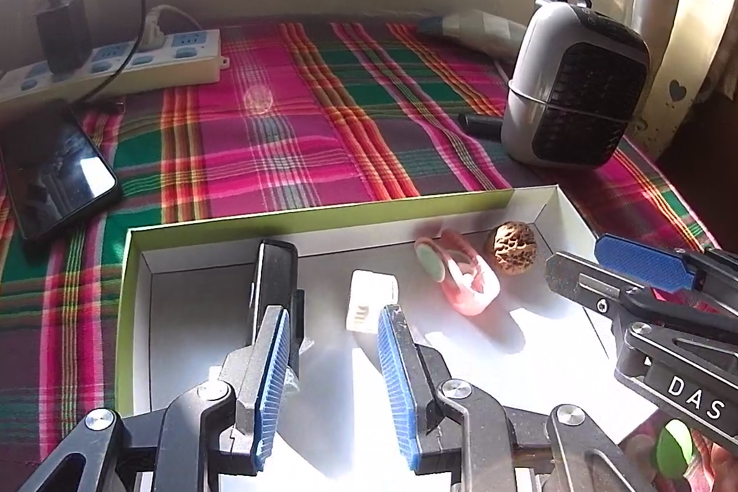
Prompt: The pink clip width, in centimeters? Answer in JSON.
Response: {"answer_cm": 2.6}

